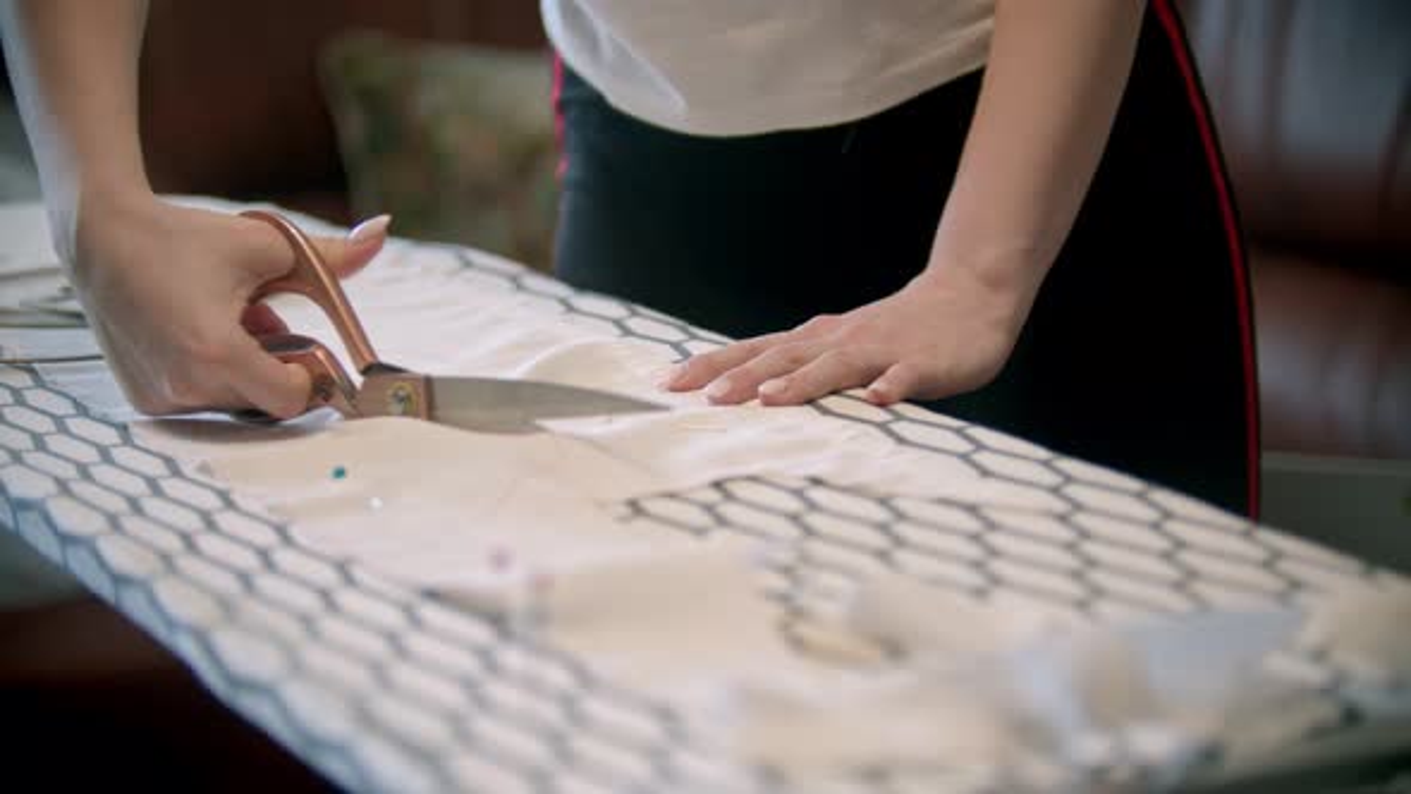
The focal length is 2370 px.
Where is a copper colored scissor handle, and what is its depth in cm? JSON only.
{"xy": [345, 326], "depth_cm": 112.5}
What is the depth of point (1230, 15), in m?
2.184
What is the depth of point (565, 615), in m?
0.899
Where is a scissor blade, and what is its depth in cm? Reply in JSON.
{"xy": [520, 402], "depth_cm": 107.9}
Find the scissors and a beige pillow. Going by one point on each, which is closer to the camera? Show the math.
Scissors: pixel (395, 379), depth ≈ 109.3 cm
Beige pillow: pixel (448, 139), depth ≈ 278.6 cm
Compare the depths: 109.3 < 278.6
Answer: scissors
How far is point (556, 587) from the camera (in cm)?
90.4
